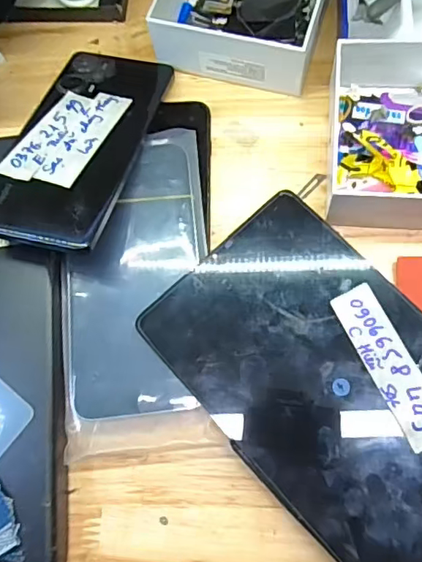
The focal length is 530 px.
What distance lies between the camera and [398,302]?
290 mm

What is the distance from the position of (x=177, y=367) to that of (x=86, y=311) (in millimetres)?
64

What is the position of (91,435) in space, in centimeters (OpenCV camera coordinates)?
(-6.7, 8.6, 30.1)

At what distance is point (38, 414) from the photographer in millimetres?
294

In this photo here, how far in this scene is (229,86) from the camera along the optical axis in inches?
13.89

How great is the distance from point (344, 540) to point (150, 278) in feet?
0.56

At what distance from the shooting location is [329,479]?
0.27 meters

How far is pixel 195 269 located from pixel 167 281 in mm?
17

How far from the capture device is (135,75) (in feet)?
1.16

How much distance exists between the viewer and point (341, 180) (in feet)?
1.06

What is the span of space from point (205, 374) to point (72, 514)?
4.16 inches

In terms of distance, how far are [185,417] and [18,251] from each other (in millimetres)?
139

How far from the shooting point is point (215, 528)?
0.29 meters

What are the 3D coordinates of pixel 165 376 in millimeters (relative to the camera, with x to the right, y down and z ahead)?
(-25, 52, 292)

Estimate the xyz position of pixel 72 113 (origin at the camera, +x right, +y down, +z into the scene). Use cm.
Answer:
(-8.6, -10.5, 33.0)

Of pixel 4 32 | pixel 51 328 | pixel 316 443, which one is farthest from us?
pixel 4 32

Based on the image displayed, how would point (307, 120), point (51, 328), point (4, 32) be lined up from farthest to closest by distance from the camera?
point (4, 32)
point (307, 120)
point (51, 328)

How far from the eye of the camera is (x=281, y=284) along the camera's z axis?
0.30m

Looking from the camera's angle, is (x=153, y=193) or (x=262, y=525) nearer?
(x=262, y=525)

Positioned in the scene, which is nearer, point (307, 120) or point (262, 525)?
point (262, 525)

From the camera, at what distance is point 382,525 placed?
264 mm

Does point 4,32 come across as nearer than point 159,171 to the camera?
No

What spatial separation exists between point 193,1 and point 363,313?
0.828 ft
